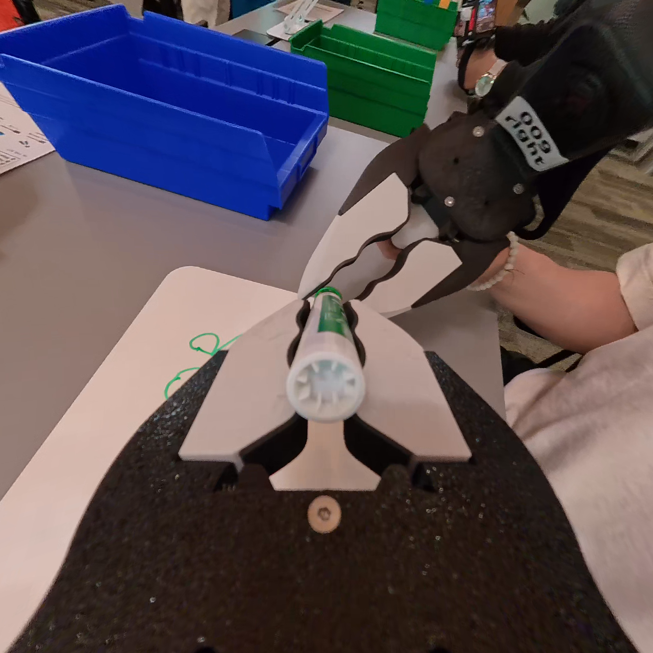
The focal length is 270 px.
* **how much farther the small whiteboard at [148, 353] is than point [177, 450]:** 0.162 meters
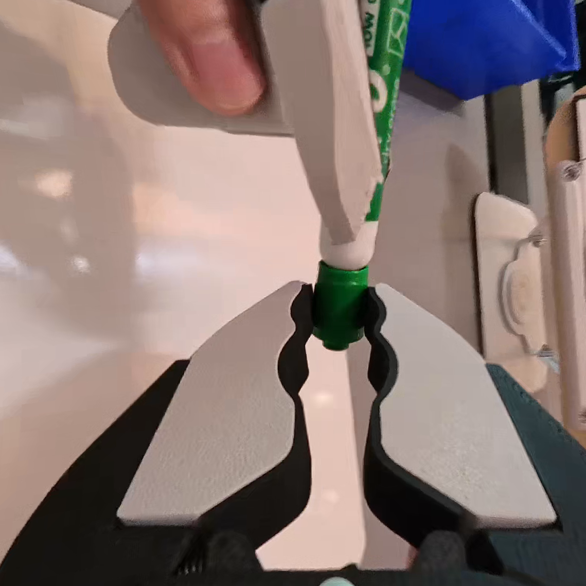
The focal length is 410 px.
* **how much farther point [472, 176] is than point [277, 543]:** 0.195 meters
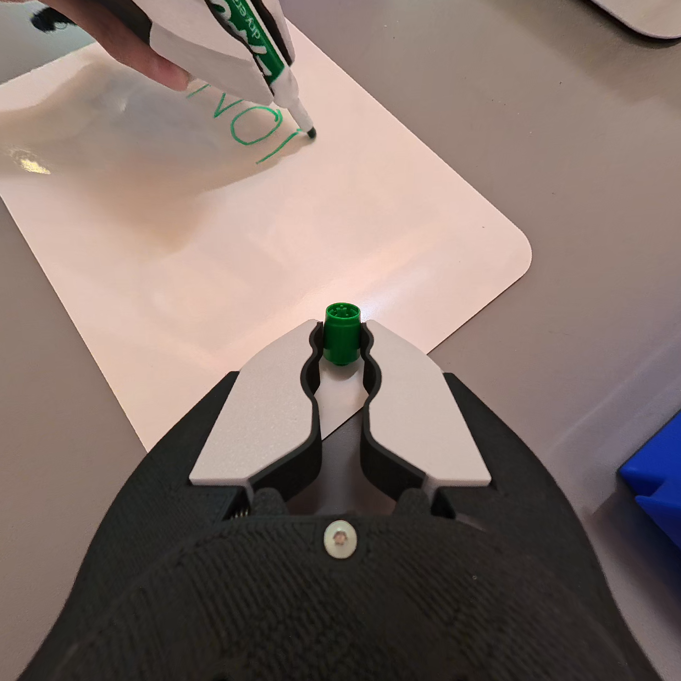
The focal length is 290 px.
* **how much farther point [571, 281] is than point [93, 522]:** 0.034 meters
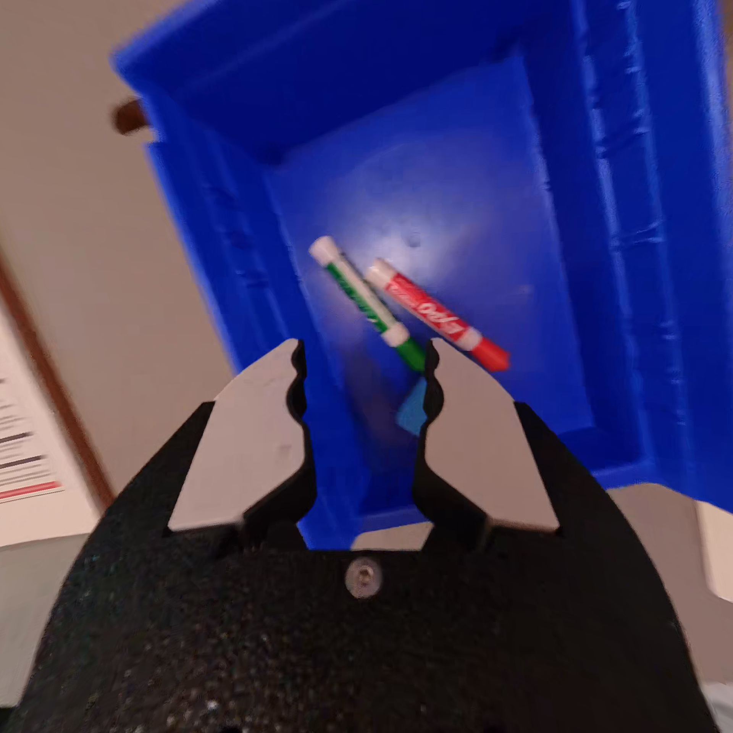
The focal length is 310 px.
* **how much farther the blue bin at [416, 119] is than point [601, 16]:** 0.071 meters
